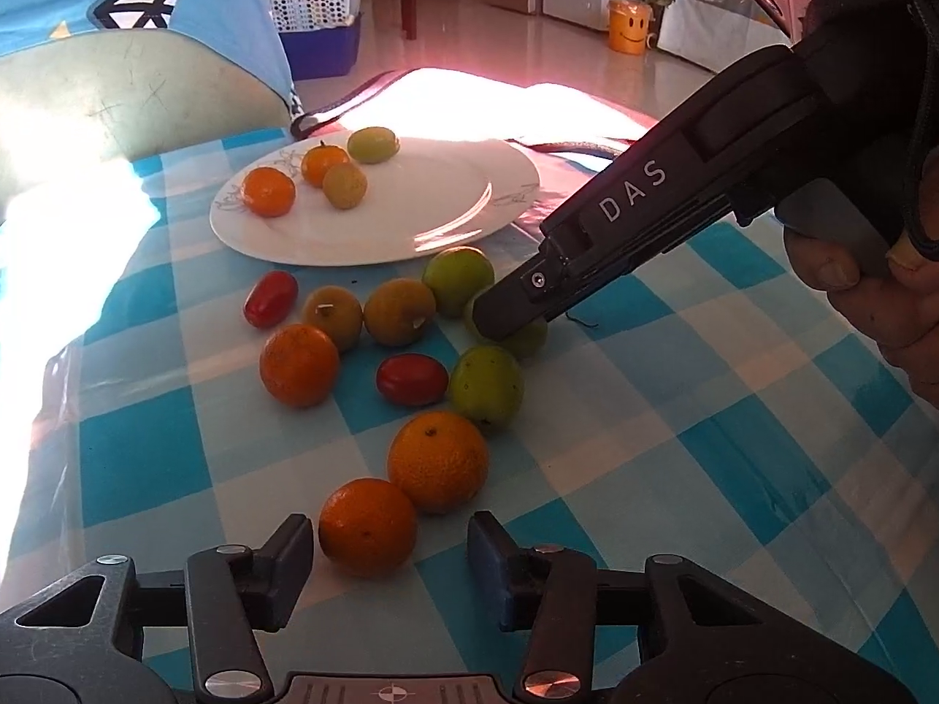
To have a horizontal scan of the image reach the orange at (439, 461) only after the red cherry tomato at (269, 303), should it begin at the right or left edge?
Left.
Cropping slivers off the image's lower edge, which object is lost sooner, the orange at (439, 461) or the red cherry tomato at (269, 303)?
The orange.
If this photo were turned upside down, would the red cherry tomato at (269, 303) show up to the left or right of the orange at (439, 461)?
Right.
